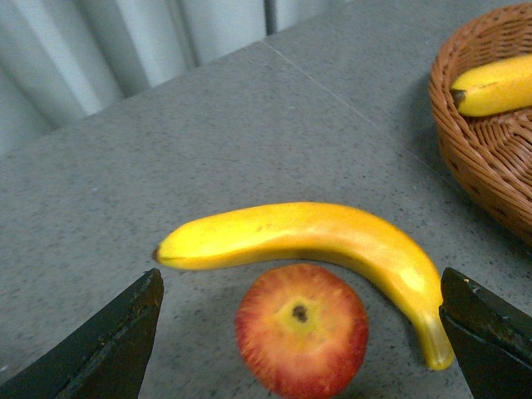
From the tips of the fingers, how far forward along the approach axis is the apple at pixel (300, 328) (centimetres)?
2.4 centimetres
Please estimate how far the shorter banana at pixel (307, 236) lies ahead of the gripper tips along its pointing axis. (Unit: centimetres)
9.2 centimetres
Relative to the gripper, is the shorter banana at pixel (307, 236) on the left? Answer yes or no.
no
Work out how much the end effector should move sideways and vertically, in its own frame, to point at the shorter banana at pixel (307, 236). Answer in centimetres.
right: 1.8 centimetres / down: 5.2 centimetres
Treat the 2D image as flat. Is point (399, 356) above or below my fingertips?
below
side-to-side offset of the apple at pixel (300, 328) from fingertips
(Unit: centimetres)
right: 0.7 centimetres
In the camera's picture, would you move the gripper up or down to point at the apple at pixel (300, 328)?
down
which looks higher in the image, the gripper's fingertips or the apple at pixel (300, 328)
the gripper's fingertips
